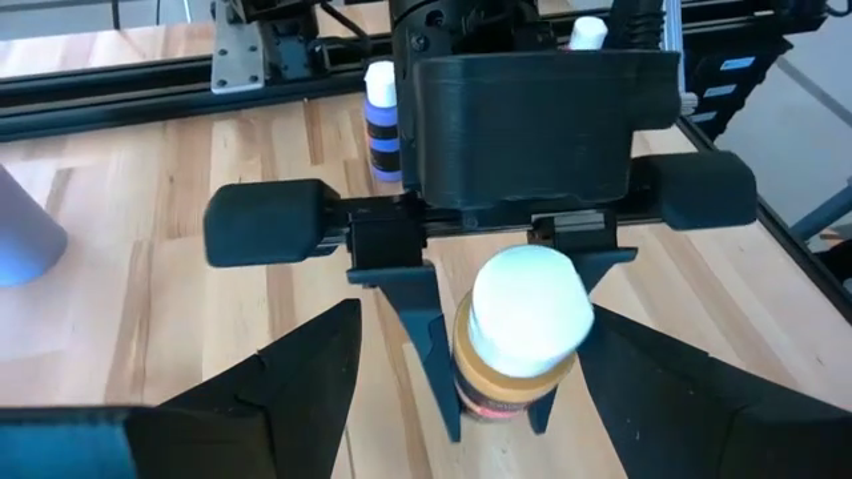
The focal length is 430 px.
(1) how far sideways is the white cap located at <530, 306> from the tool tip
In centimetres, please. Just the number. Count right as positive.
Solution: 1.2
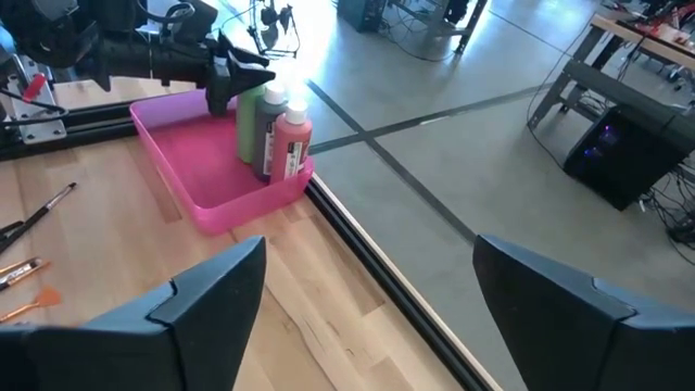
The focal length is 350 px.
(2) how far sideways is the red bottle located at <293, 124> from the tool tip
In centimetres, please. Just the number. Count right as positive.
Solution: -7.9
